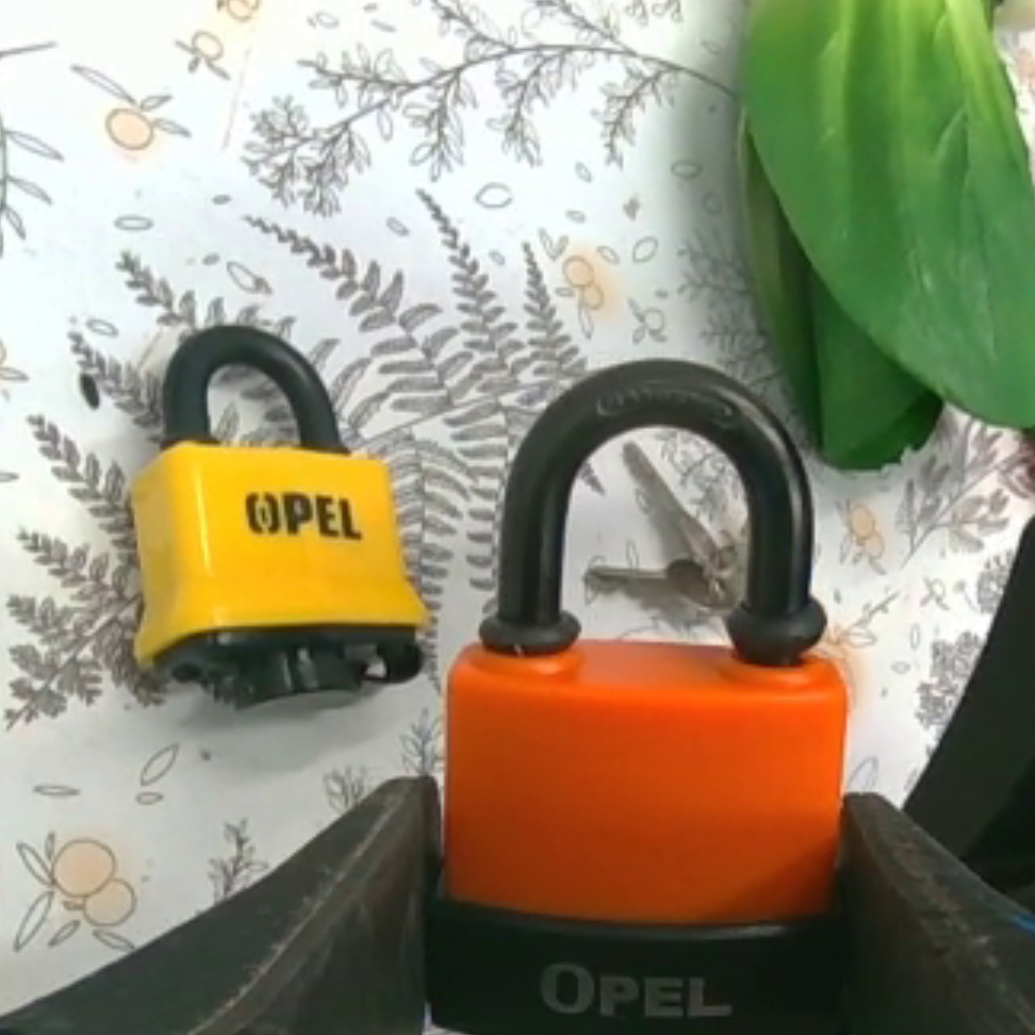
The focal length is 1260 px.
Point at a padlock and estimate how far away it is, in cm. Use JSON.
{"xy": [279, 595], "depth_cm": 21.2}
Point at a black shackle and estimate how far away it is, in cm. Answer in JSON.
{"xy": [643, 394], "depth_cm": 12.2}
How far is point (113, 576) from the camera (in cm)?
22.3
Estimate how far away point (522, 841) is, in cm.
12.8
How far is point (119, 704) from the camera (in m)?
0.221
